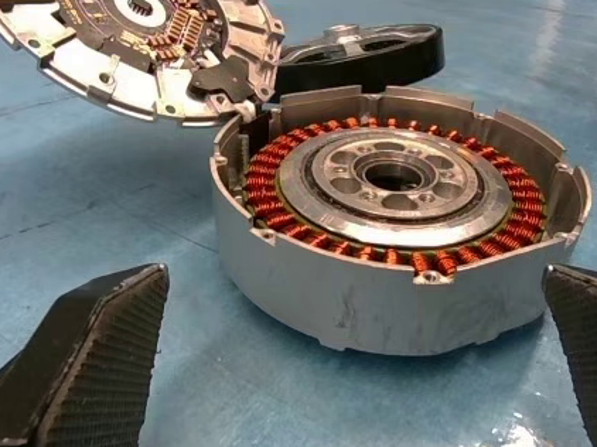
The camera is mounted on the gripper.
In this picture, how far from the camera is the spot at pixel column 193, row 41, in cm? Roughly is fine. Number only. 17
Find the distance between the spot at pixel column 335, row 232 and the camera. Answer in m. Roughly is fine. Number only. 0.13
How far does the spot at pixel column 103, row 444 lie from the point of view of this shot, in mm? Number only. 75
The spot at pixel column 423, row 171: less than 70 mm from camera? No
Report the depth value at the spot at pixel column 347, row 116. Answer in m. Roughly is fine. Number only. 0.18
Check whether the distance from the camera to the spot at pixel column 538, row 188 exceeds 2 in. Yes
